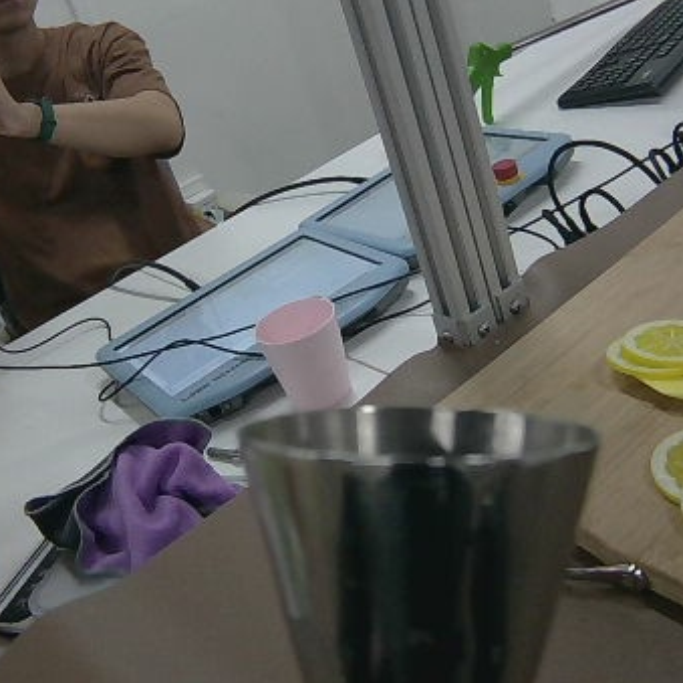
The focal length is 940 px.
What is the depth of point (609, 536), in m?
0.443
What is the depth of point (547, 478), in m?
0.121
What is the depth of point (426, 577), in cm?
11.9
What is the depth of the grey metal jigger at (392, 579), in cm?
12.7
